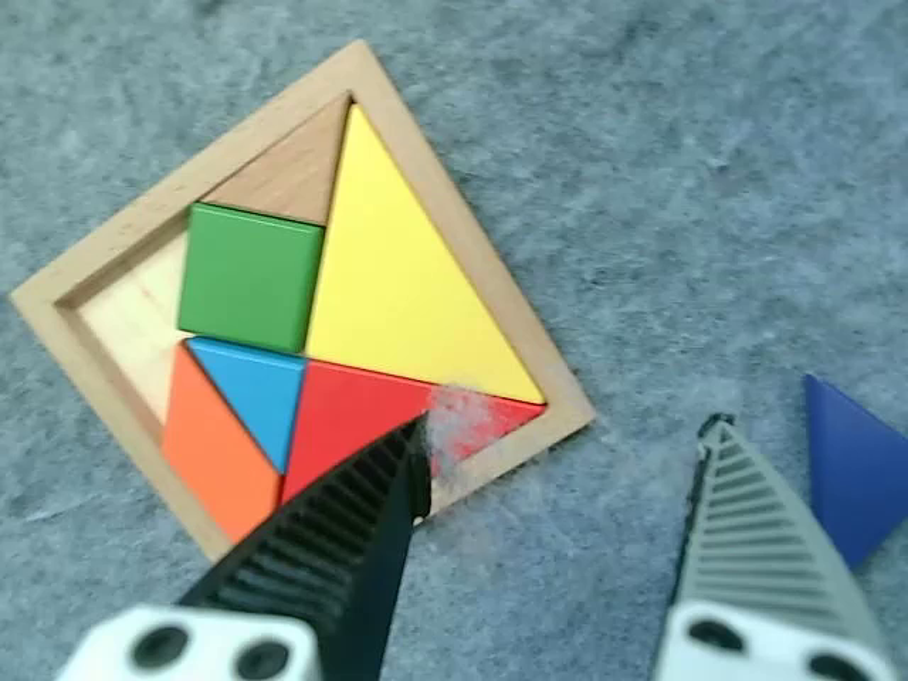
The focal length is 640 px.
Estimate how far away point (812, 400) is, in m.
0.178
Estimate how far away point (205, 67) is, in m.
0.174
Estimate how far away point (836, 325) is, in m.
0.178
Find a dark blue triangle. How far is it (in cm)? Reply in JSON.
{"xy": [859, 460], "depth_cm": 17.6}
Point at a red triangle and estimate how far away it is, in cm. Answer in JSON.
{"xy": [356, 414], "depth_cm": 18.1}
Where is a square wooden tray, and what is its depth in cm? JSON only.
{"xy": [461, 234], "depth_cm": 17.0}
